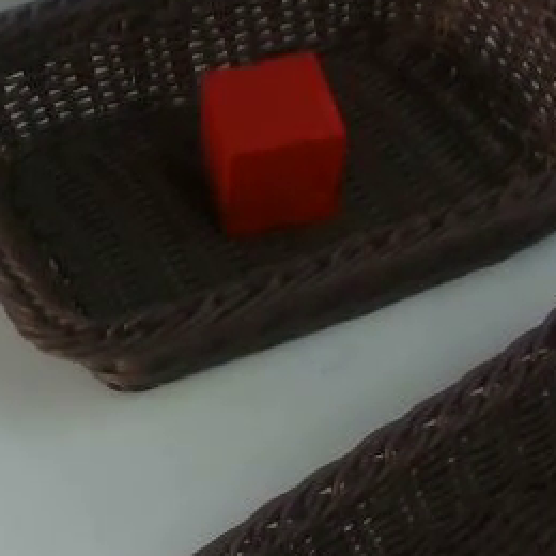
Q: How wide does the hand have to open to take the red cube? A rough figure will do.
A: Approximately 6 centimeters.
